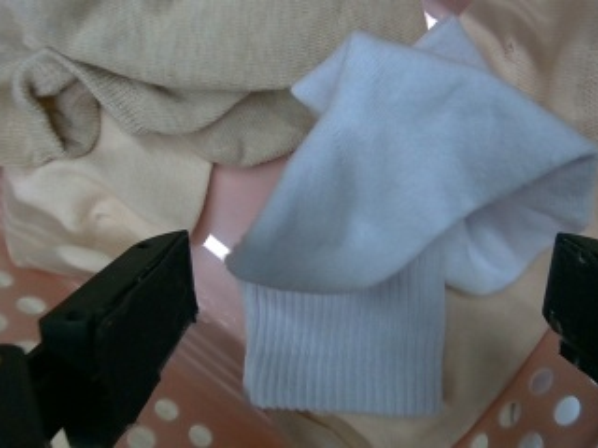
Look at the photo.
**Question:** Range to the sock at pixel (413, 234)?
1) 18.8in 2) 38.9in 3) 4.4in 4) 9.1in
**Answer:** 3) 4.4in

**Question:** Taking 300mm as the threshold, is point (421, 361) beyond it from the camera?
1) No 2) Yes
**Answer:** 1) No

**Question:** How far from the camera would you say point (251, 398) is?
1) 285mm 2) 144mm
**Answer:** 2) 144mm

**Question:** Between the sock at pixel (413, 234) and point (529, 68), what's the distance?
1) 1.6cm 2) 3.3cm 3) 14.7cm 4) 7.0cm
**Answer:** 4) 7.0cm

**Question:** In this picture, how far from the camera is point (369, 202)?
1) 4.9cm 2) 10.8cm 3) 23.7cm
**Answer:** 2) 10.8cm

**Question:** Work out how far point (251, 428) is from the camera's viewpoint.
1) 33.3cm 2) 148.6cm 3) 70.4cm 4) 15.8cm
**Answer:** 4) 15.8cm

